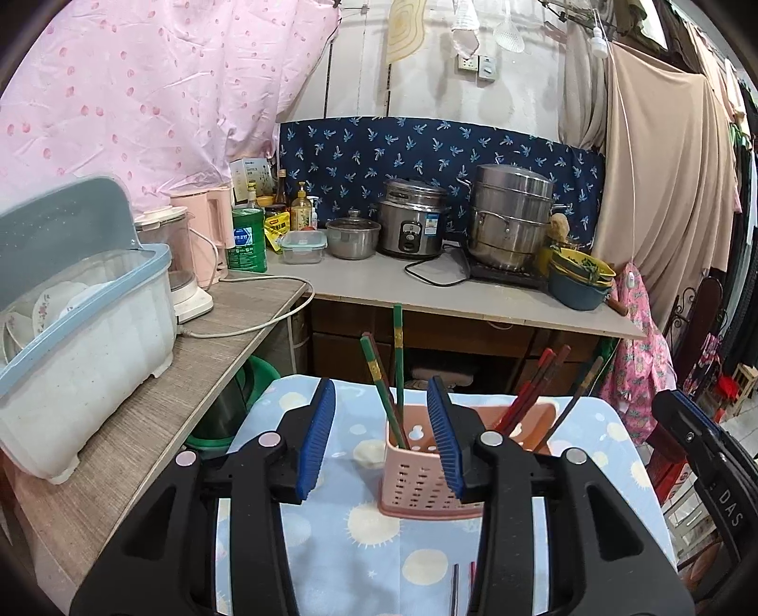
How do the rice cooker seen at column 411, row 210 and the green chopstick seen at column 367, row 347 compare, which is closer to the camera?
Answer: green chopstick
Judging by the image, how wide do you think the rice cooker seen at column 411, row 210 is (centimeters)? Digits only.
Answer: 22.8
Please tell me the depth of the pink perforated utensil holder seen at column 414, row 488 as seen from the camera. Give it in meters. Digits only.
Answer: 0.253
